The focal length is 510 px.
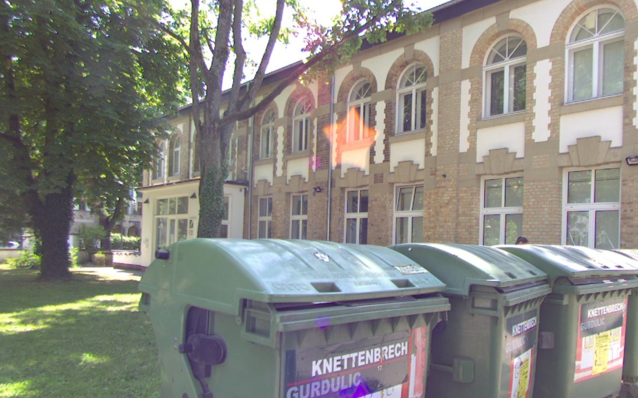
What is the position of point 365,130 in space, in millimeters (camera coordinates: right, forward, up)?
(1516, 16899, 2137)

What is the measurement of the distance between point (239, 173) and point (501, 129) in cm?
1147

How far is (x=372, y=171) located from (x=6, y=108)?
396 inches

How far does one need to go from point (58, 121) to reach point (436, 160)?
10.4 meters

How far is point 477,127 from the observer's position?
13.3 m

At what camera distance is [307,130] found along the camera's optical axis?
19.0 meters

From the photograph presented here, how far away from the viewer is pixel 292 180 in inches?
734

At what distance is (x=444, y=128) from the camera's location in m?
13.9

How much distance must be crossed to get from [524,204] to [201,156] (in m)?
8.07

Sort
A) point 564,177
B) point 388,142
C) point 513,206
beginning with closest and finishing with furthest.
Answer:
1. point 564,177
2. point 513,206
3. point 388,142

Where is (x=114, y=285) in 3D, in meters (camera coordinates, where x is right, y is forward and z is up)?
(-5.68, 13.93, -2.30)

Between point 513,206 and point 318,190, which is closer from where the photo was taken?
point 513,206

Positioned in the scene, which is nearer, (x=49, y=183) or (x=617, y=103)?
(x=617, y=103)

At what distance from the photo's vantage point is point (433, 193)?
1415 centimetres

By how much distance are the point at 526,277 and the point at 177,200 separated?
23033 millimetres

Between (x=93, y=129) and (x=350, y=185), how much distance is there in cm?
772

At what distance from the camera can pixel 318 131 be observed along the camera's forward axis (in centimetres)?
1769

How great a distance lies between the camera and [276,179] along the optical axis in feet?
63.8

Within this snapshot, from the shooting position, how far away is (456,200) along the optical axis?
530 inches

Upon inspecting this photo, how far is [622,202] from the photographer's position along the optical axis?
10.9 meters

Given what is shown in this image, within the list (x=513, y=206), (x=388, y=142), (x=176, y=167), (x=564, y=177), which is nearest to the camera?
(x=564, y=177)

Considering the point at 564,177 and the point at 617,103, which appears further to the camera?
the point at 564,177

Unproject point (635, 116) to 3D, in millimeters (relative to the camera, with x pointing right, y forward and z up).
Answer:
(6462, 10595, 1624)
